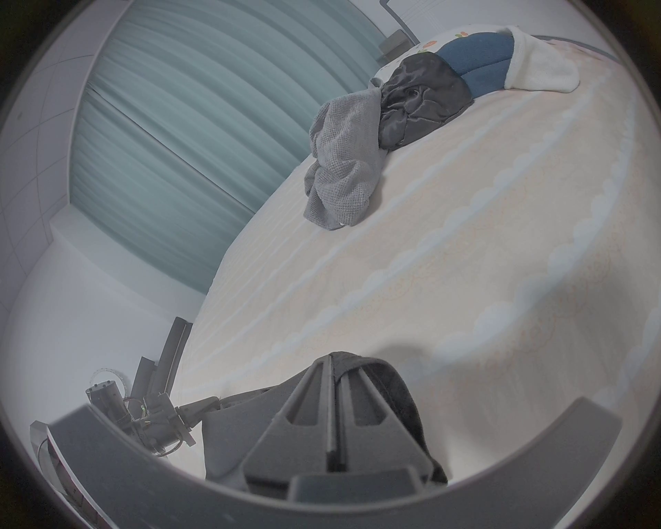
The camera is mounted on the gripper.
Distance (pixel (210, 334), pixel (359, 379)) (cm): 56.8
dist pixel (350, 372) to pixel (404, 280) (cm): 8.3
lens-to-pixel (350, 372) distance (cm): 7.1
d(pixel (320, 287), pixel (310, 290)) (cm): 1.6
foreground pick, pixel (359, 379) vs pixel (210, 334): pixel (359, 379)
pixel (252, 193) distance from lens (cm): 133.6
